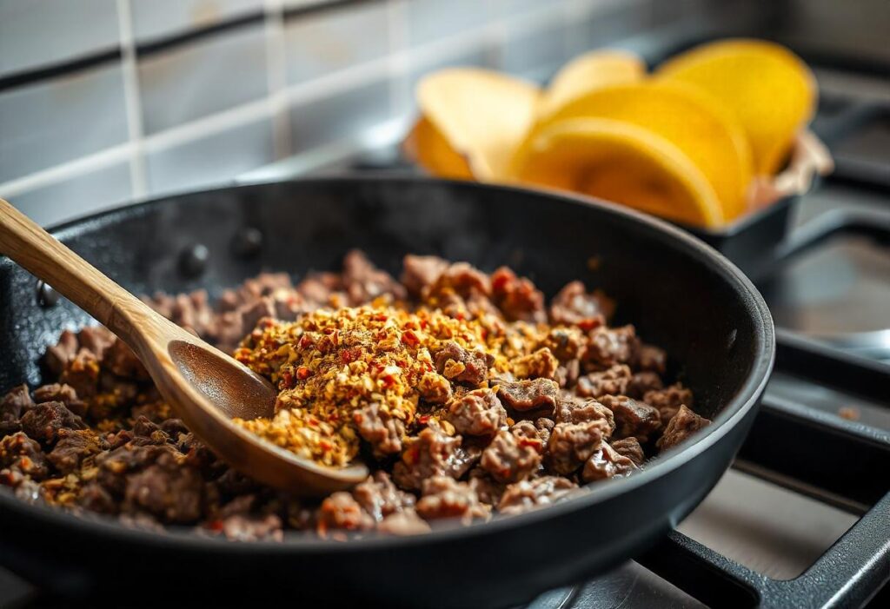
<question>Report the longest visible dimension of the stack of tortillas. Measure in centimeters. Just the number.</question>
<answer>23.9</answer>
<question>How far from the camera would you say the stack of tortillas is in centimeters? Just the number.</question>
<answer>82.0</answer>
